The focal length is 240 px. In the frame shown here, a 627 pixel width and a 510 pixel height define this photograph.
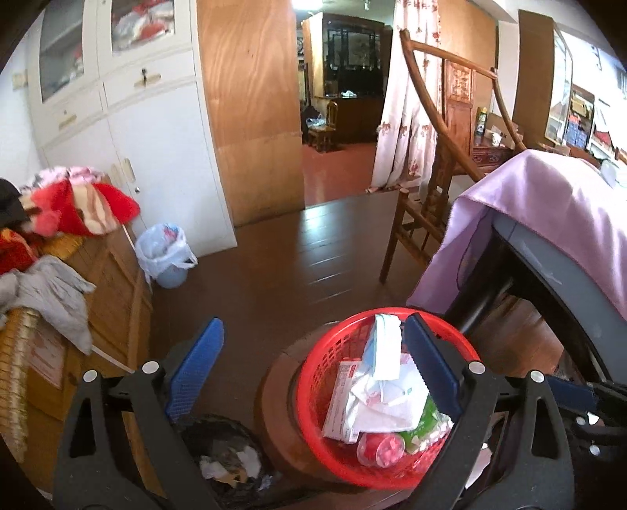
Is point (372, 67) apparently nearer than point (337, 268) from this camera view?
No

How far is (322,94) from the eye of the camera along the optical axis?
2993 millimetres

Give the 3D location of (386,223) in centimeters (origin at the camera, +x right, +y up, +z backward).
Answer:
(44.2, 17.1, -141.1)

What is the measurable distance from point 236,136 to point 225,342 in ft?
3.512

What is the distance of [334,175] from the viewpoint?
85.20 inches

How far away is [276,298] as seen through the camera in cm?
100.3

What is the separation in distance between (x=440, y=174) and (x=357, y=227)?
2.689ft

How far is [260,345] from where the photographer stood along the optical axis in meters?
0.831

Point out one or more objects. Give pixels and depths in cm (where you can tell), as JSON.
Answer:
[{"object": "pale blue mask", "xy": [386, 345], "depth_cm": 23.9}, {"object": "red-and-cream striped blanket", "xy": [84, 210]}, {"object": "green packet", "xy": [425, 422], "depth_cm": 20.6}]

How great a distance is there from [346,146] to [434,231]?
2579mm

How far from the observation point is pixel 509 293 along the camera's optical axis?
30.4 cm

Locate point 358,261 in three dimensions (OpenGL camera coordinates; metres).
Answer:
(0.218, -0.052, -1.160)

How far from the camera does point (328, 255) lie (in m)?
1.207

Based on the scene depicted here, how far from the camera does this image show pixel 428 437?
0.627 feet

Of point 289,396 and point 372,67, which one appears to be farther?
point 372,67

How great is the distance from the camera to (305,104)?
3.225 meters

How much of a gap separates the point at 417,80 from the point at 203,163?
34.37 inches

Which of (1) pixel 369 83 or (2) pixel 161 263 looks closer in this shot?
(2) pixel 161 263
